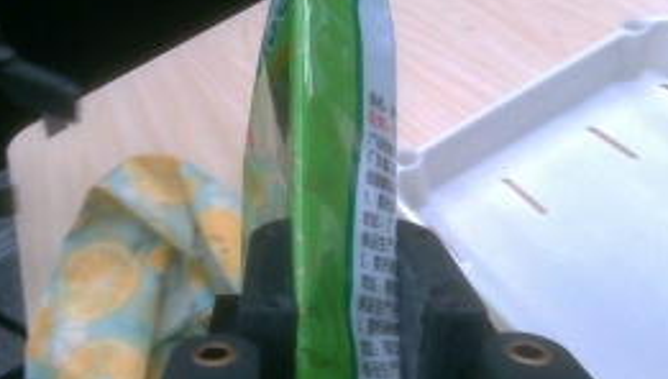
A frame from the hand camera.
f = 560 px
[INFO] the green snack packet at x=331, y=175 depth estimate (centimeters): 8.5
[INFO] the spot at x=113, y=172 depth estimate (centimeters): 30.1
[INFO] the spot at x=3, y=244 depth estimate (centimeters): 124.7
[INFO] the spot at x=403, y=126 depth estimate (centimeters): 39.6
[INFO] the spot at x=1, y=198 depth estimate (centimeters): 24.0
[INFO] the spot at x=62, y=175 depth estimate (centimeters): 44.5
